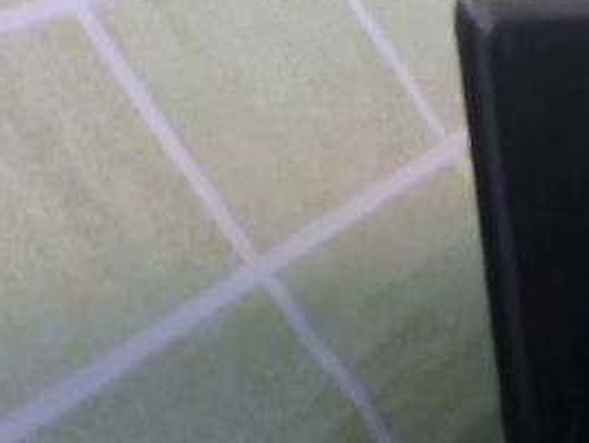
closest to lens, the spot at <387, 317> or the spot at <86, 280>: the spot at <86, 280>
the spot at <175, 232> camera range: 15.3cm
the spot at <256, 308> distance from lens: 15.5cm
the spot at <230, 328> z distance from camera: 15.1cm
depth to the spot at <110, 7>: 16.2cm
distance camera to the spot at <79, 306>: 14.0cm
